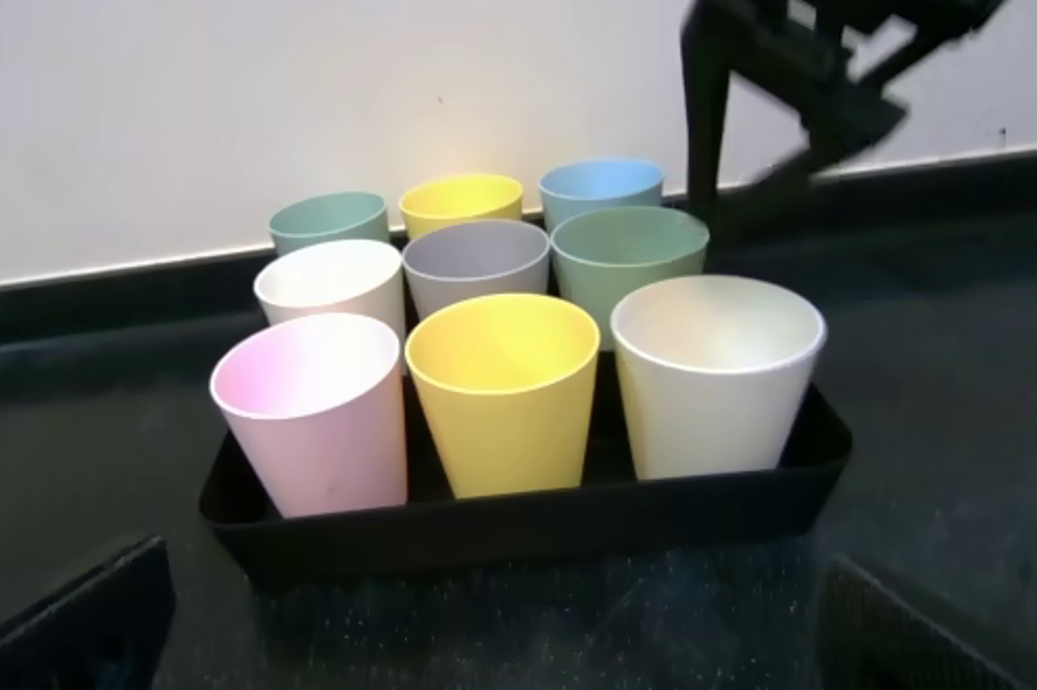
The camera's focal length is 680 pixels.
In a mirrored copy of this image, which would be further right, the pink cup at (307,382) or the yellow cup at (501,351)?
the pink cup

Suppose the white cup at (718,334) stays put and the pink cup at (307,382) gets nudged away from it. Seen from the camera, does the pink cup at (307,382) slide left or right?
left

If the photo is flipped horizontally, on which side of the white cup at (718,334) would the yellow cup at (501,351) appear: right or left?
right

